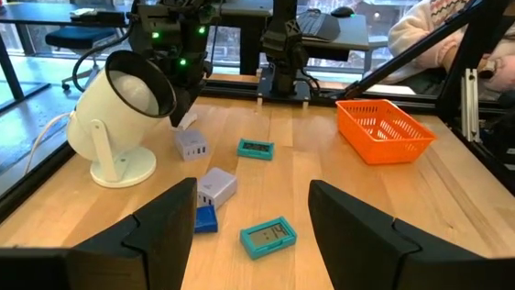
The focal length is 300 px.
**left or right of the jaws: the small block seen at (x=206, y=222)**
left

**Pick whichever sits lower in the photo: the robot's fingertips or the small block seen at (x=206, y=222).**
the small block seen at (x=206, y=222)

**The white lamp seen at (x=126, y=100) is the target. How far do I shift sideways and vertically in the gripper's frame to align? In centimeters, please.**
14.3 to the left / 3.1 down

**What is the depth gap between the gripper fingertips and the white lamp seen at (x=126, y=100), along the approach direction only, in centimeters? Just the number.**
29.7

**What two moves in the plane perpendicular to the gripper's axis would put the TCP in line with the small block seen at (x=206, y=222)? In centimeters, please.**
3.4 to the left / 17.1 down

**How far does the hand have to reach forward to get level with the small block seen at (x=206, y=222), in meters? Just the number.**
0.220

